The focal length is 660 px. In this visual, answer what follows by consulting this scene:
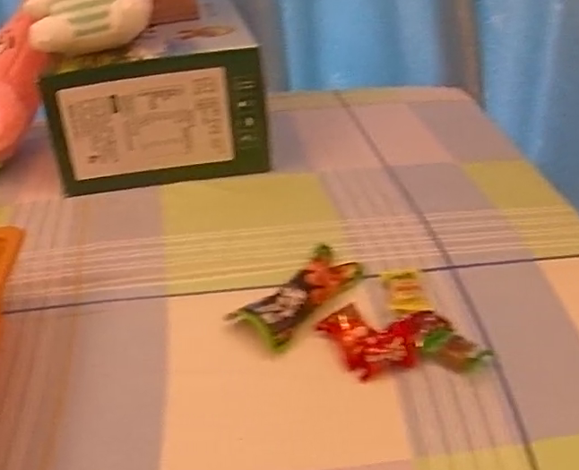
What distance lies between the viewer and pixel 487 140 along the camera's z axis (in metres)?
0.724

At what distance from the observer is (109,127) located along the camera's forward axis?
1.992 feet

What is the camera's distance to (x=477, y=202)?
1.989 ft

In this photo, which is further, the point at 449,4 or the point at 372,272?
the point at 449,4

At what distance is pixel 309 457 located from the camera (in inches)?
14.50

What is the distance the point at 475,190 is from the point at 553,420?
28.3cm

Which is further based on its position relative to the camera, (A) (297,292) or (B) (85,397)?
(A) (297,292)

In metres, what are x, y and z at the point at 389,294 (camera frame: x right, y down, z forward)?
(0.074, 0.041, 0.490)

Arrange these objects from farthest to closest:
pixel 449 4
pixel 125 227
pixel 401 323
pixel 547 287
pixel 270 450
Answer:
pixel 449 4
pixel 125 227
pixel 547 287
pixel 401 323
pixel 270 450

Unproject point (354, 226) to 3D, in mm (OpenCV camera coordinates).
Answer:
(55, -8, 572)

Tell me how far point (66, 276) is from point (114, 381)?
13.7cm

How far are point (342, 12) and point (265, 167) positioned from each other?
395 millimetres

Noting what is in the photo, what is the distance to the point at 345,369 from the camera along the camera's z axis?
429 millimetres

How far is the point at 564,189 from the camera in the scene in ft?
3.210

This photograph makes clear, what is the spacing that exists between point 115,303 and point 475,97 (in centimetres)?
58.1

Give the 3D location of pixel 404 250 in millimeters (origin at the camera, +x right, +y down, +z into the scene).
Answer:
(94, 10, 542)

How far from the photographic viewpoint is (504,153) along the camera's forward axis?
0.695 metres

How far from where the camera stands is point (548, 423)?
1.266 ft

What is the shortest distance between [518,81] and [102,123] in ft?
1.999

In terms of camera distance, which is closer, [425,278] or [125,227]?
[425,278]

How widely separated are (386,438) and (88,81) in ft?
1.328

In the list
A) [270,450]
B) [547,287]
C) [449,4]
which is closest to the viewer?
[270,450]

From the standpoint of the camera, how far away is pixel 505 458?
0.364 metres
